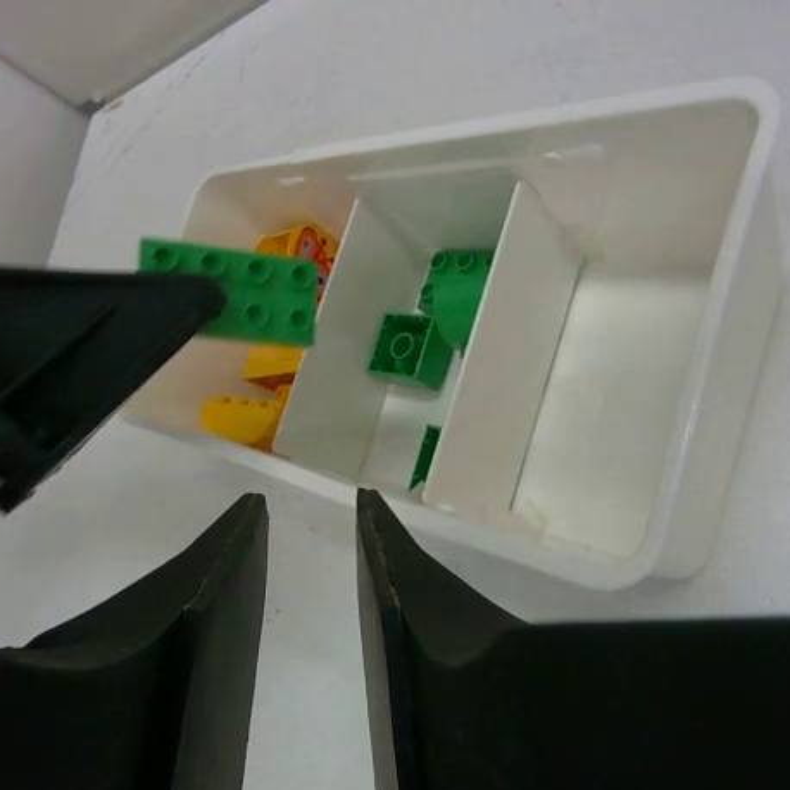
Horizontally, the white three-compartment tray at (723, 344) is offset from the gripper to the right.
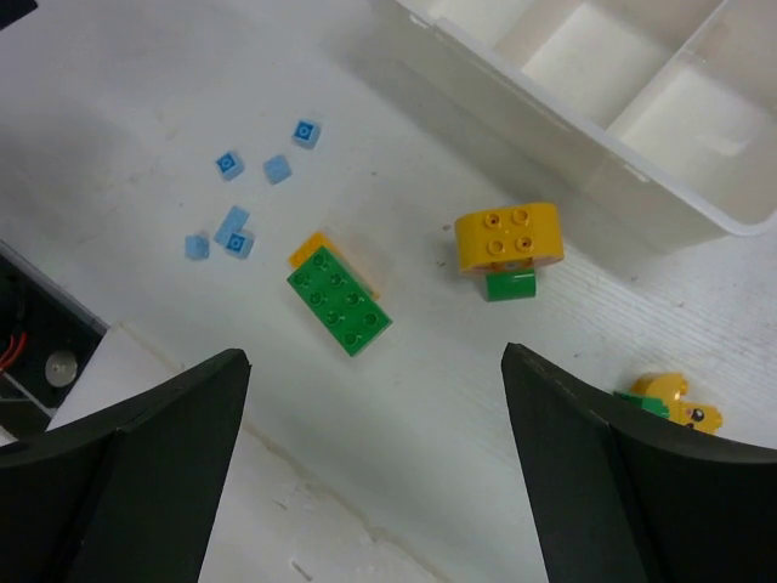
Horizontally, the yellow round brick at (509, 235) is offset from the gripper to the right.
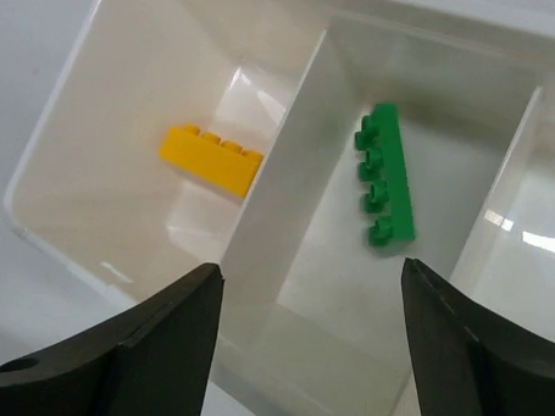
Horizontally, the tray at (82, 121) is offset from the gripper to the left.
